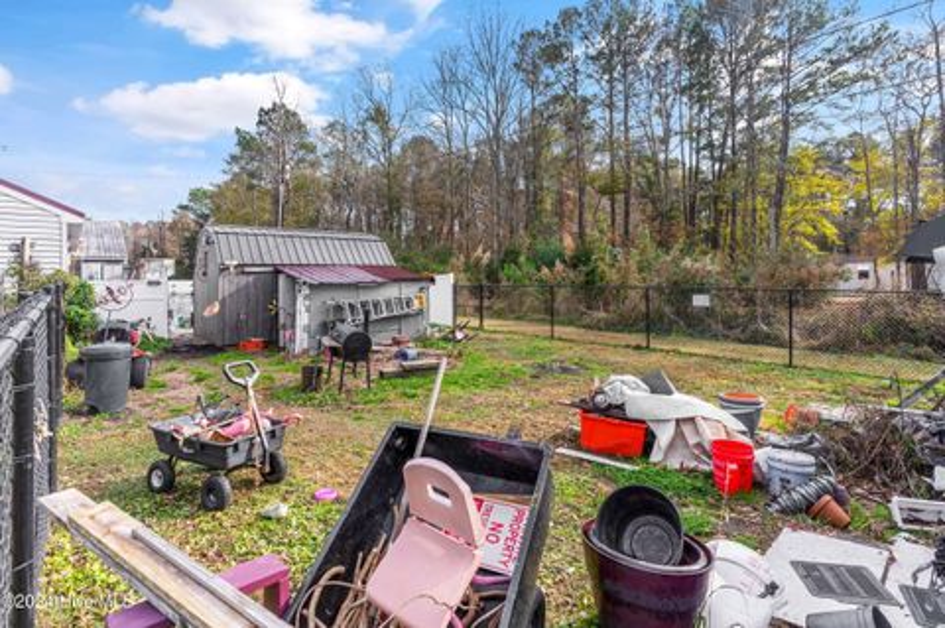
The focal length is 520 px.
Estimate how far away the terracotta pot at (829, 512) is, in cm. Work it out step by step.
Edge pixels: (811, 506), (850, 522)
True span ≈ 30.7 cm
Apparent span = √((850 - 811)² + (522 - 506)²) = 42 px
Depth = focal length · true span / apparent span = 520 · 30.7 / 42 = 380.1 cm
